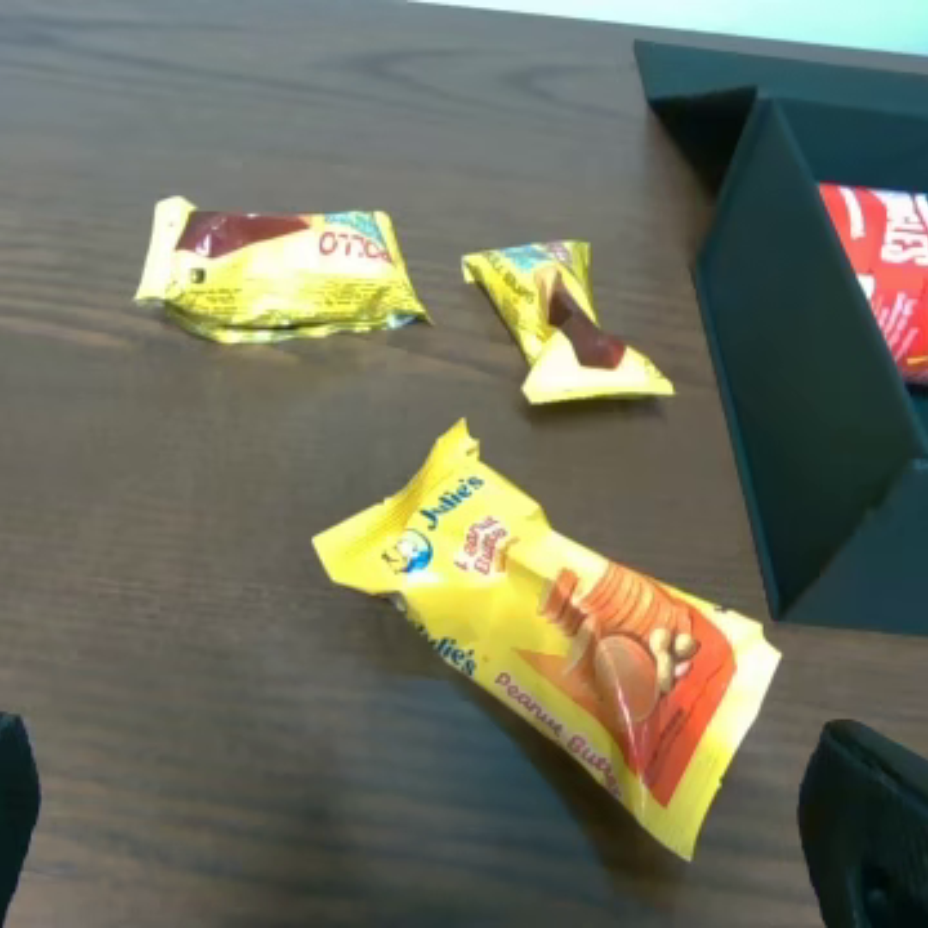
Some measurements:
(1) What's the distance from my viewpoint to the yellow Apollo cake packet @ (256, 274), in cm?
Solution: It's about 29.9 cm away.
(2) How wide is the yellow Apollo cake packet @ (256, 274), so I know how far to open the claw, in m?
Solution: 0.046 m, roughly.
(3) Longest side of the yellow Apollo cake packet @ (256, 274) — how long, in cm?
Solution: It's about 9.5 cm long.
